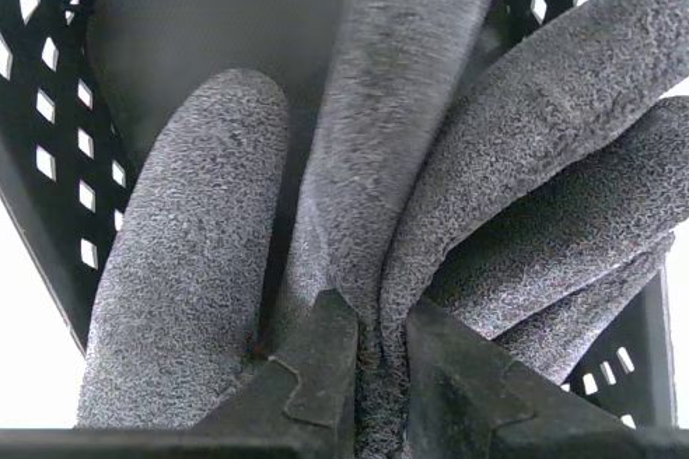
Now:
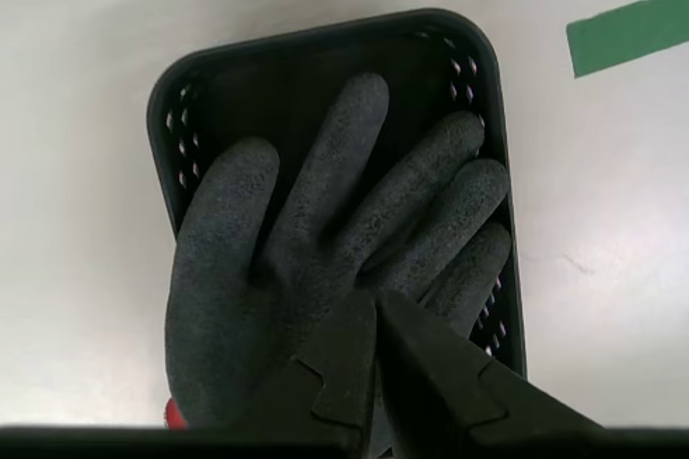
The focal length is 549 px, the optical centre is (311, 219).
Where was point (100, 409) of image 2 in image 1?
out of view
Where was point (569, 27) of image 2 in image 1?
out of view
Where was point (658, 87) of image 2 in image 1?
out of view
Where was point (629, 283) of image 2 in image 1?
out of view
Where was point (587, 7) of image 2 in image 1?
out of view
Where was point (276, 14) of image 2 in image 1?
out of view
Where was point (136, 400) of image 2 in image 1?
out of view
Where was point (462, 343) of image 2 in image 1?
on the gripper
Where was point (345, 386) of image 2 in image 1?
on the gripper
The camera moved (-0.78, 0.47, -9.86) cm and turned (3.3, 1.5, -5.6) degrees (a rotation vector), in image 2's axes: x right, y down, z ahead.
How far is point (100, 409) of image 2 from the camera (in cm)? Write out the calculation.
Match in image 1: out of view, so can't triangulate
Estimated depth ~ 29.4 cm
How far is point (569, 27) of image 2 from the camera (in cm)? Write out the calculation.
Match in image 1: out of view, so can't triangulate
Estimated depth ~ 24.6 cm
